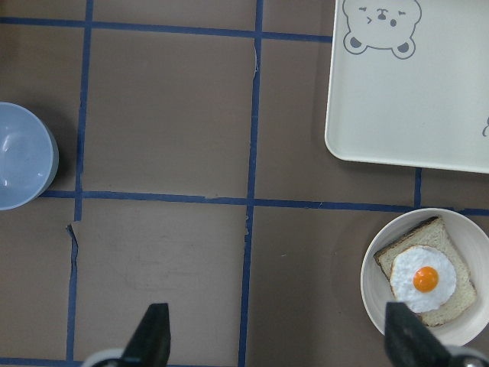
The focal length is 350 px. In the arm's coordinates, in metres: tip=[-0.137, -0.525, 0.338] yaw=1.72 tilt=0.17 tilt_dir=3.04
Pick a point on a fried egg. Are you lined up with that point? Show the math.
Fried egg: at (423, 275)
Where the gripper would land: (247, 238)
Offset right in the picture ~ 0.234 m
Offset up in the picture ~ -0.052 m
Picture right, in the arm's axes = (cos(yaw), sin(yaw)) = (cos(1.72), sin(1.72)) = (-0.149, 0.989)
Picture up, in the arm's axes = (-sin(yaw), cos(yaw)) = (-0.989, -0.149)
Move = offset right * picture right + offset up * picture up = 0.234 * (-0.149, 0.989) + (-0.052) * (-0.989, -0.149) = (0.017, 0.239) m
Goal = tip + move = (-0.137, -0.525) + (0.017, 0.239) = (-0.120, -0.286) m
Length of the move = sqrt(0.017**2 + 0.239**2) = 0.240 m
Lined up (within 0.02 m)? 0.240 >= 0.02, so no
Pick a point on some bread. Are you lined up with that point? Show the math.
Bread: at (430, 233)
Where the gripper would land: (247, 238)
Offset right in the picture ~ 0.251 m
Offset up in the picture ~ 0.003 m
Picture right, in the arm's axes = (cos(yaw), sin(yaw)) = (cos(1.72), sin(1.72)) = (-0.149, 0.989)
Picture up, in the arm's axes = (-sin(yaw), cos(yaw)) = (-0.989, -0.149)
Move = offset right * picture right + offset up * picture up = 0.251 * (-0.149, 0.989) + 0.003 * (-0.989, -0.149) = (-0.040, 0.248) m
Goal = tip + move = (-0.137, -0.525) + (-0.040, 0.248) = (-0.177, -0.277) m
Length of the move = sqrt((-0.040)**2 + 0.248**2) = 0.251 m
Lined up (within 0.02 m)? 0.251 >= 0.02, so no
